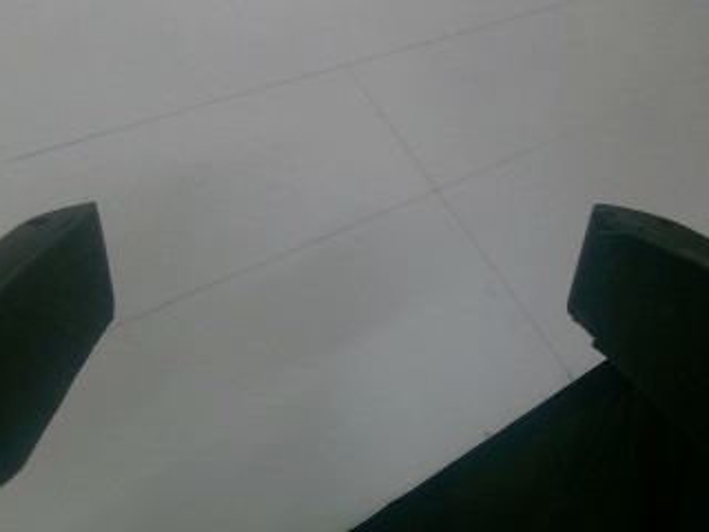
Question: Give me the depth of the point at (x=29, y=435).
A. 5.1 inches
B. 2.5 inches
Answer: B. 2.5 inches

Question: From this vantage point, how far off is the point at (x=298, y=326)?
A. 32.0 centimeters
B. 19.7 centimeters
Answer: B. 19.7 centimeters

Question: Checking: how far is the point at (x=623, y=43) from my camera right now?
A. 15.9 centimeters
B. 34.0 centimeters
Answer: B. 34.0 centimeters

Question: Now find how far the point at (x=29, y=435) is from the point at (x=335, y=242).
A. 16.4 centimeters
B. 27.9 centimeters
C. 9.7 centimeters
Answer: A. 16.4 centimeters

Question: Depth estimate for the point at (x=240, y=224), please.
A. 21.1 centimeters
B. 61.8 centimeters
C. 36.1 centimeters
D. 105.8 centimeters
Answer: A. 21.1 centimeters

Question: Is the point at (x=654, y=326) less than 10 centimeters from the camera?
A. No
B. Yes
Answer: B. Yes

